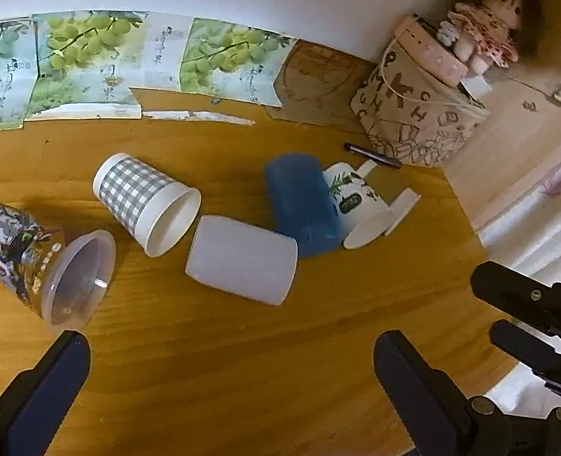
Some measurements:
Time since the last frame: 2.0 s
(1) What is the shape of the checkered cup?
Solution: It is a round cup that tapers, with one end wider than the other.
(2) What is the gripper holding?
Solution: Nothing
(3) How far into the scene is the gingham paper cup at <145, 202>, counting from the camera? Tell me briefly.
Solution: Roughly 25.7cm.
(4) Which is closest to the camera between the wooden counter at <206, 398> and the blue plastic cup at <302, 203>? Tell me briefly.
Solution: The wooden counter, it seems.
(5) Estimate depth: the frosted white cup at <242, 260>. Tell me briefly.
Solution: The depth is 28.1cm.
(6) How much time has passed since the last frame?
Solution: 2.0 s have passed since the last frame.
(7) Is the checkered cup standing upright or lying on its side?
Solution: It is lying on its side.
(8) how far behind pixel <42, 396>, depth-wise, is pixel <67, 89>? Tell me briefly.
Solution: Roughly 29.1cm farther from the camera.
